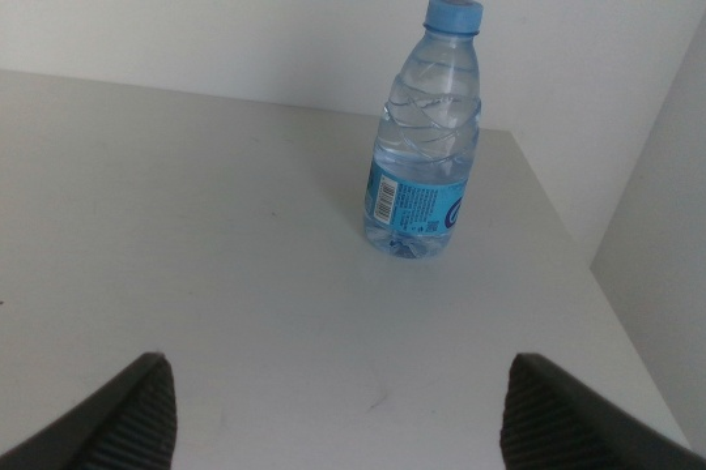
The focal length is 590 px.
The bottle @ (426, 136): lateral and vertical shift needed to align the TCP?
right 6.3cm, up 0.1cm
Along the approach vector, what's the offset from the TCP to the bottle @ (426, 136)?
roughly 26.4cm
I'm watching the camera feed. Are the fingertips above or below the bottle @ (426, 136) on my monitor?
below
